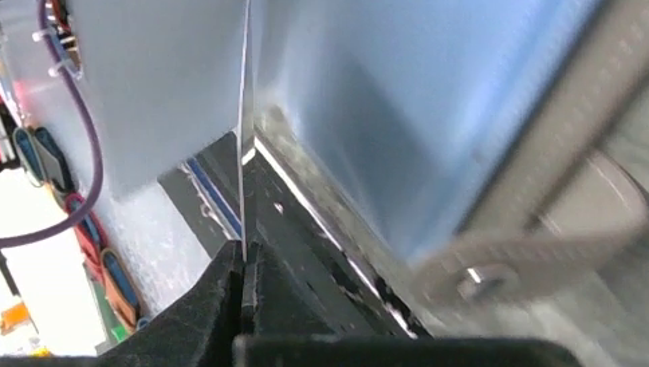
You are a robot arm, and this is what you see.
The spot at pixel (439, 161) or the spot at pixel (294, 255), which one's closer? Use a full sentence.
Of the spot at pixel (294, 255) and the spot at pixel (439, 161), the shallower in depth is the spot at pixel (439, 161).

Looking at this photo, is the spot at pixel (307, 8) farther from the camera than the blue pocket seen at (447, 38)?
Yes.

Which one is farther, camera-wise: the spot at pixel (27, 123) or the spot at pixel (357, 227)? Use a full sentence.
From the camera's viewpoint, the farther of the spot at pixel (27, 123) and the spot at pixel (357, 227) is the spot at pixel (27, 123).

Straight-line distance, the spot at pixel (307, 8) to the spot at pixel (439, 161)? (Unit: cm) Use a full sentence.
The distance separating the spot at pixel (307, 8) and the spot at pixel (439, 161) is roughly 5.2 centimetres.

